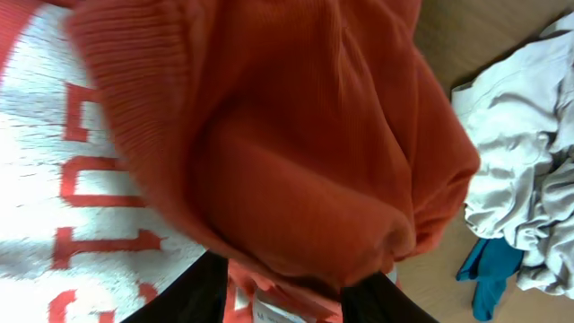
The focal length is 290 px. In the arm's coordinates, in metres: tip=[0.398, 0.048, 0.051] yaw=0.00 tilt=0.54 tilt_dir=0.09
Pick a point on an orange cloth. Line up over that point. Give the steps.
Orange cloth: at (293, 144)
Spot straight below the gripper: (283, 267)
Offset right in the image ≈ 0.007 m
Offset up in the image ≈ 0.040 m
Image right, in the arm's axes = (cos(yaw), sin(yaw)) = (cos(0.00), sin(0.00)) = (1.000, 0.000)
Image up, in the arm's axes = (-sin(yaw), cos(yaw)) = (0.000, 1.000)
Move = offset right × image right + offset up × image up = 0.007 × (1.000, 0.000) + 0.040 × (0.000, 1.000) = (0.007, 0.040) m
New position = tip + move = (0.398, 0.048) + (0.007, 0.040) = (0.405, 0.088) m
Length of the move = √(0.007² + 0.040²) = 0.041 m
Lined up already (within 0.02 m)? 0.041 ≥ 0.02, so no
